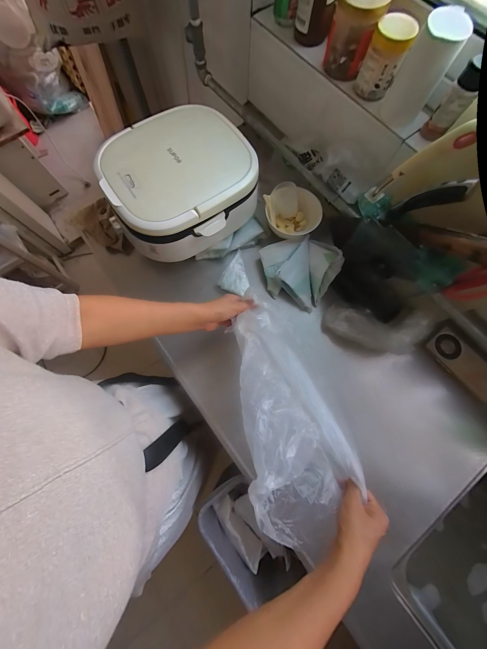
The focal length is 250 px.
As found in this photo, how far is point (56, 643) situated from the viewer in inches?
5.99

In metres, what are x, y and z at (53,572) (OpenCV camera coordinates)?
(-0.120, 0.155, 0.163)

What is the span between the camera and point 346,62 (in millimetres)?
454

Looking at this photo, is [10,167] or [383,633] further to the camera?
[10,167]

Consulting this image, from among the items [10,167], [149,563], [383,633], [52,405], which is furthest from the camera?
[10,167]

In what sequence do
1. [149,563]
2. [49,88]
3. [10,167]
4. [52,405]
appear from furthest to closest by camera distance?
[49,88], [10,167], [149,563], [52,405]

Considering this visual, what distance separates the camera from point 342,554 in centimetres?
33.8

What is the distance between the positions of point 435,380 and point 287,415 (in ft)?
1.47

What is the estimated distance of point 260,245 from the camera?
64.6 cm

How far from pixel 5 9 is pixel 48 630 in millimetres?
2468

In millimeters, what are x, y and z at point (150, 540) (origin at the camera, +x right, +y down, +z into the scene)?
(-130, 298, 361)

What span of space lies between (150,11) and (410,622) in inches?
61.22

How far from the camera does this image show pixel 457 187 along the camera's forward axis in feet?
1.14

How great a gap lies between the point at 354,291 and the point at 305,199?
0.852 feet

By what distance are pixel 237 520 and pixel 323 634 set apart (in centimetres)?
41.1

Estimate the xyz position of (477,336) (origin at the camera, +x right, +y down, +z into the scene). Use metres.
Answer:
(0.445, 0.019, 0.495)

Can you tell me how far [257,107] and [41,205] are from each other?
5.041ft

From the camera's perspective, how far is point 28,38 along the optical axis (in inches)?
52.41

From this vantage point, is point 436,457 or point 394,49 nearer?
point 394,49

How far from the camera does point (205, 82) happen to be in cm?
64.2

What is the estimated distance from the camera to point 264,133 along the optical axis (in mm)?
602

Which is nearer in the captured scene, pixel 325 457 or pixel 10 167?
pixel 325 457

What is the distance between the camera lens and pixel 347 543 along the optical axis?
34.7cm
